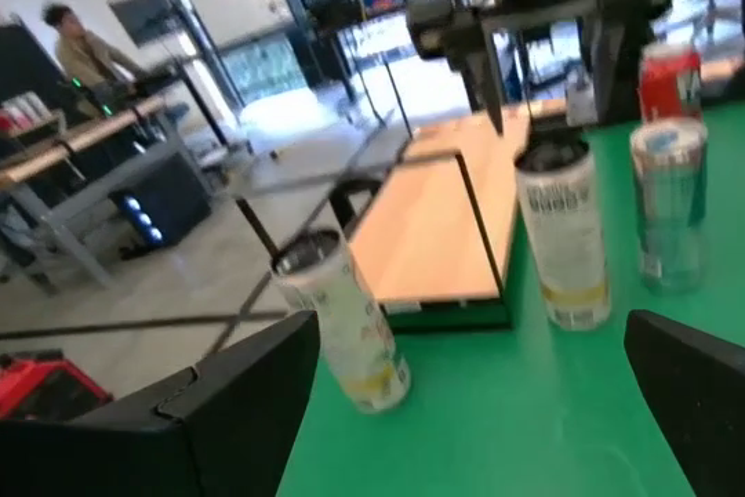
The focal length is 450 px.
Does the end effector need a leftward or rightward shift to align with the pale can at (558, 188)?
right

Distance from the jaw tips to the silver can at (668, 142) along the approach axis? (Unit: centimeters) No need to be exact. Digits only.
24

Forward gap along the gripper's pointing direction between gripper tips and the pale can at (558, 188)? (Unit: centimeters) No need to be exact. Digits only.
21

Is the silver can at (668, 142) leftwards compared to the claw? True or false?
False

